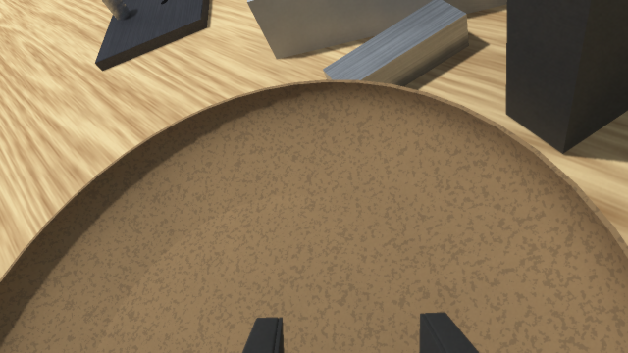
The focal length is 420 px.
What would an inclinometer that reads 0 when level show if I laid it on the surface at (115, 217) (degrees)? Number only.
29
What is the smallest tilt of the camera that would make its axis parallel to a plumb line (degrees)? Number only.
41
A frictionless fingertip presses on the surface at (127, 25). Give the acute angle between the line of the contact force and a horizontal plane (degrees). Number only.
90
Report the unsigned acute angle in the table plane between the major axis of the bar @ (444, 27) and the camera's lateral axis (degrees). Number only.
26
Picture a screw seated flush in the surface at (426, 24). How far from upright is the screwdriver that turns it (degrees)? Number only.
0
